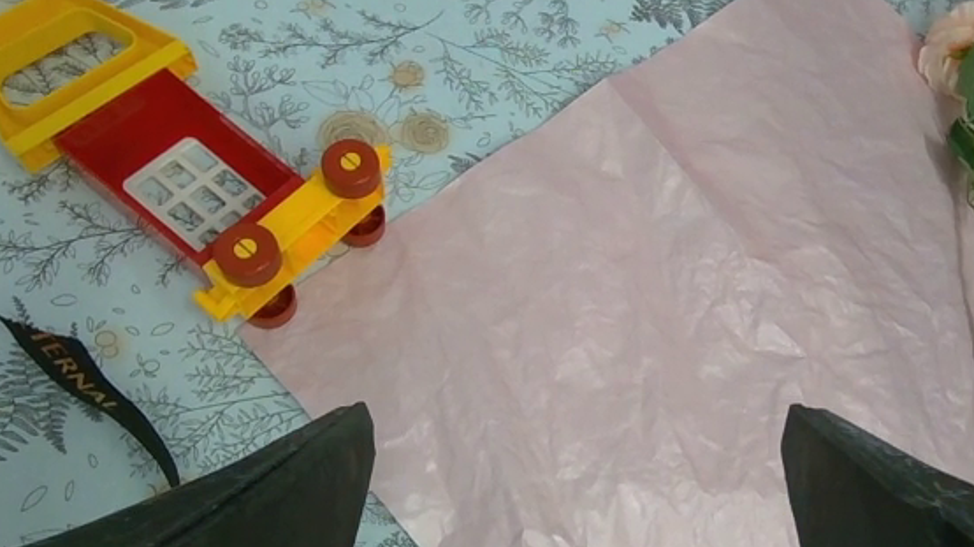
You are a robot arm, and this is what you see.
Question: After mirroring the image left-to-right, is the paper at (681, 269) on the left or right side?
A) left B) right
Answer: A

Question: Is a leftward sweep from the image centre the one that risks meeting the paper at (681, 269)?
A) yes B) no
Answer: B

